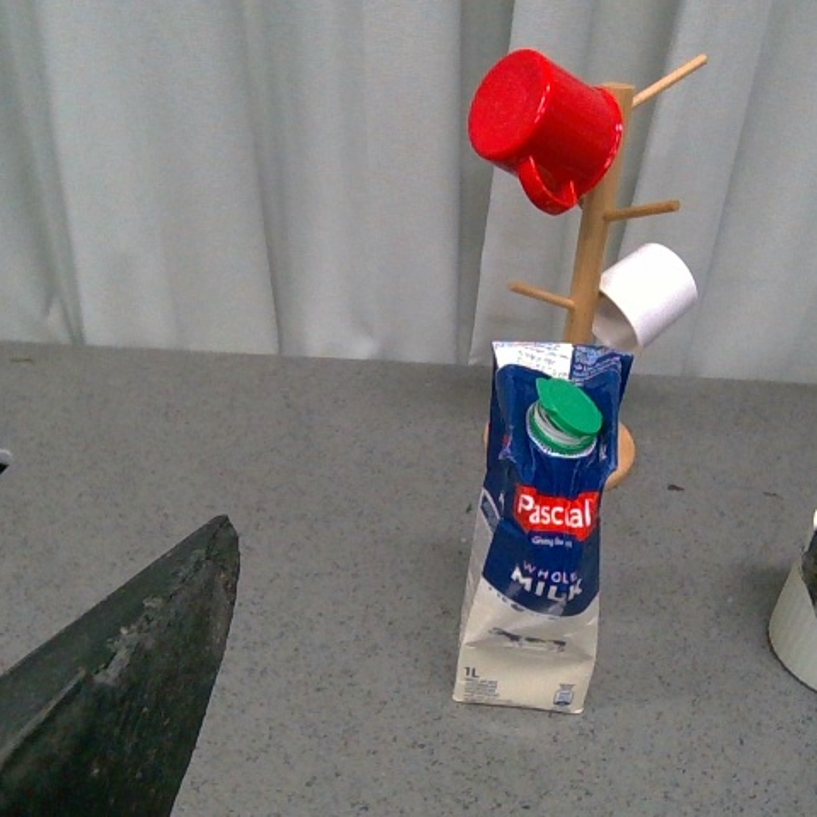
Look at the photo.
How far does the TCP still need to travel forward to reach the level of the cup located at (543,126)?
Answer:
Something like 337 millimeters.
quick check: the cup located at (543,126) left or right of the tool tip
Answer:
Right, I think.
